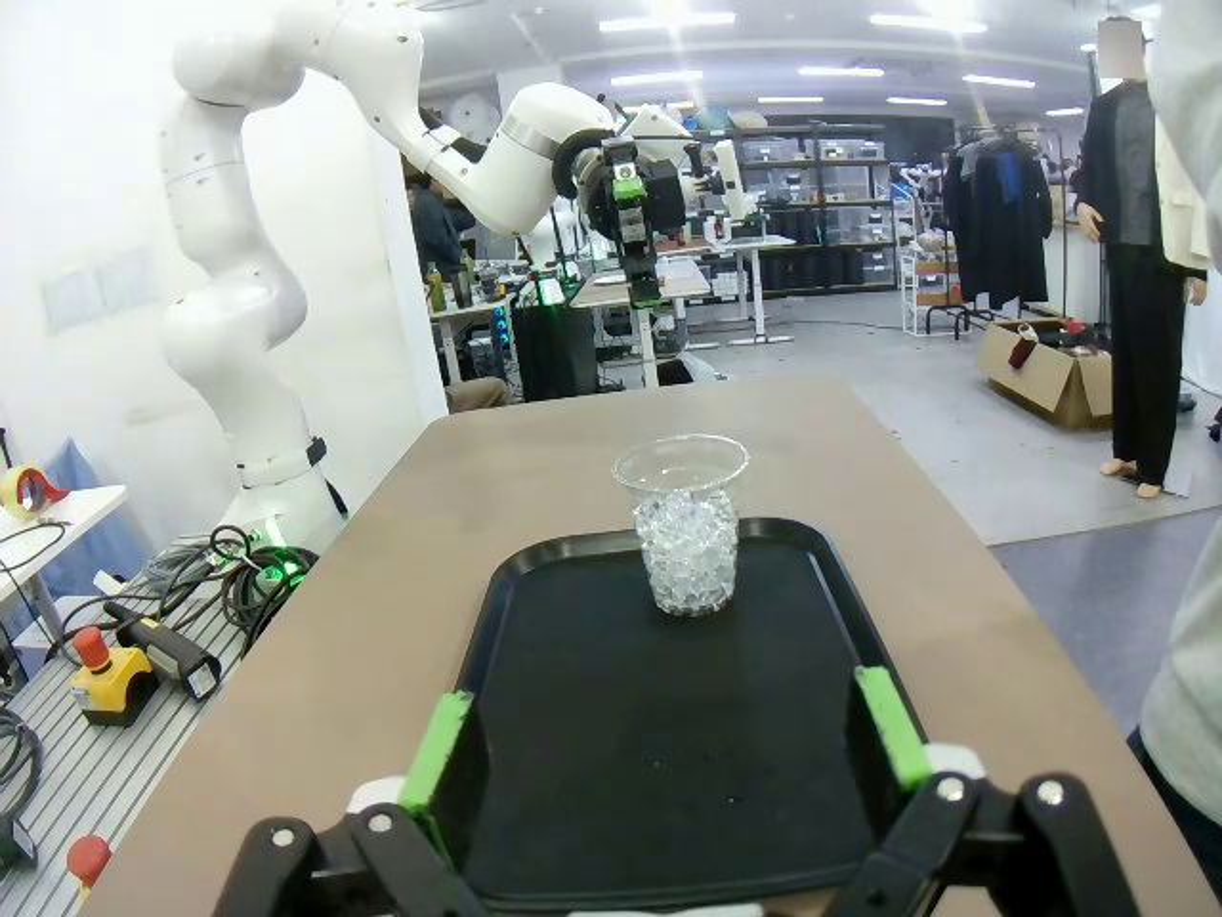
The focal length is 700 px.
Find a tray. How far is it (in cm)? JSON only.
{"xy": [673, 772], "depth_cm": 32.9}
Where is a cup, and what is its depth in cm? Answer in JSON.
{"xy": [676, 478], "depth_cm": 45.6}
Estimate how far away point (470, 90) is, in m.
5.485
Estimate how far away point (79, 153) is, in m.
1.670
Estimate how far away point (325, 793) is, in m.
0.349
